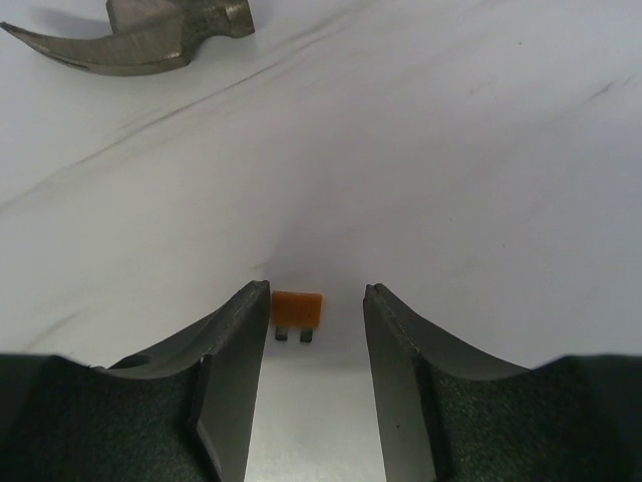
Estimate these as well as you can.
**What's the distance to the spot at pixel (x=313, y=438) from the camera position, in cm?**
15.3 centimetres

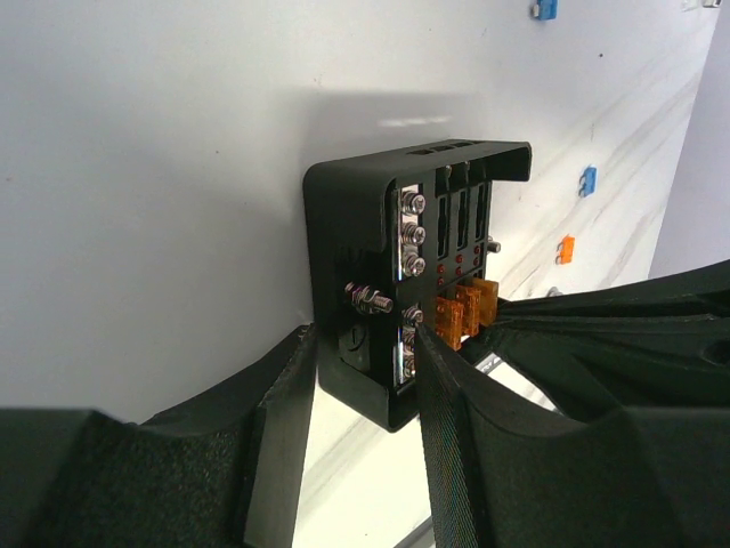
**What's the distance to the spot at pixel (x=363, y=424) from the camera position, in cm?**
18.9 centimetres

